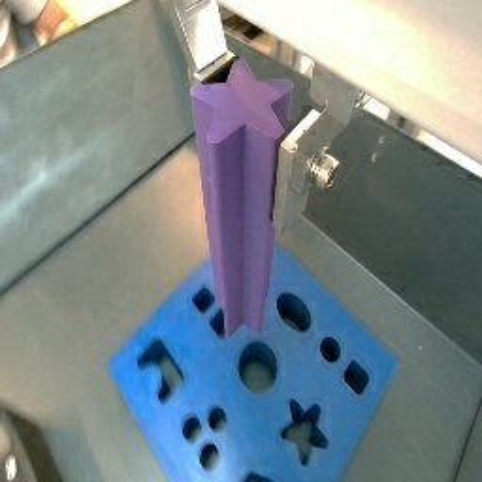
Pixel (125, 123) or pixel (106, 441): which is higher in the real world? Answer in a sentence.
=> Pixel (125, 123) is higher.
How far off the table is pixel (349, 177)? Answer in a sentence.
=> It's 89 millimeters up.
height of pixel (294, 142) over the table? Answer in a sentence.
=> Its height is 297 millimeters.
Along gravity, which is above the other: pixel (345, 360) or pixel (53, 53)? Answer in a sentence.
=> Pixel (53, 53) is higher.
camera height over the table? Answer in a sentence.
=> The camera is at 367 millimeters.
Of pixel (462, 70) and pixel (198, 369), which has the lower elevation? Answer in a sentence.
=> Pixel (198, 369) is lower.
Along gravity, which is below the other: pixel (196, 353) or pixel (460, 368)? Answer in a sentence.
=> Pixel (460, 368) is lower.
